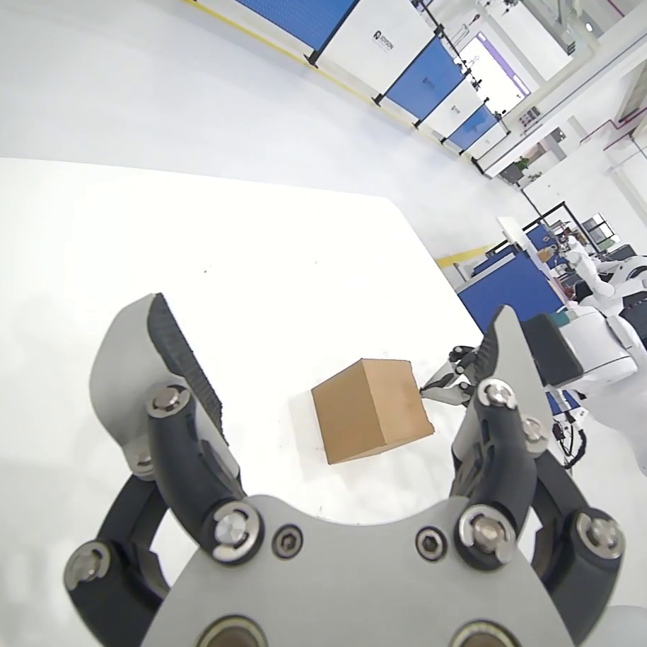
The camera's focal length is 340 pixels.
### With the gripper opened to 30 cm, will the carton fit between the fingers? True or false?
True

